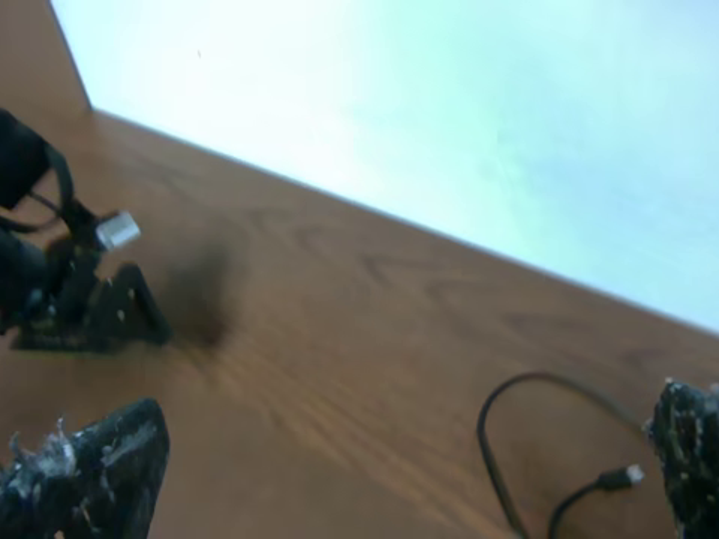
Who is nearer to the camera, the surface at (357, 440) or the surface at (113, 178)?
The surface at (357, 440)
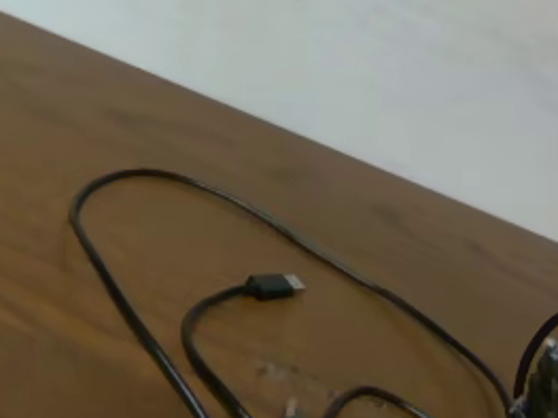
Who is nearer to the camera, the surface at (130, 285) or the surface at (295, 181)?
The surface at (130, 285)
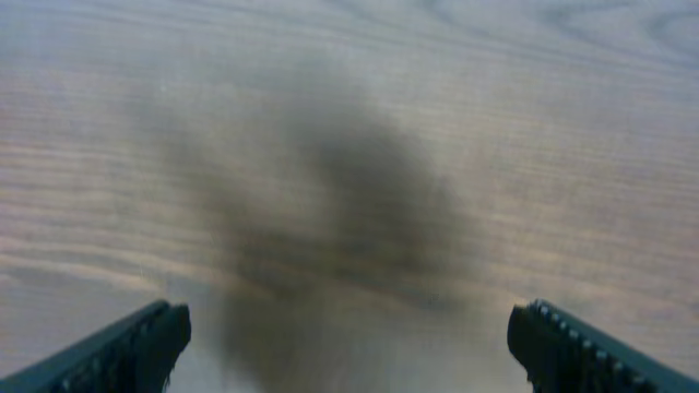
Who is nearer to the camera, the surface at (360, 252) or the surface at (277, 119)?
The surface at (360, 252)
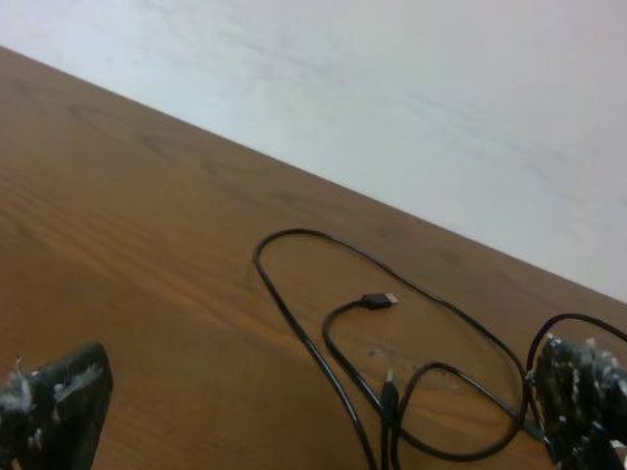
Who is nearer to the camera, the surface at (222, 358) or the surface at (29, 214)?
The surface at (222, 358)
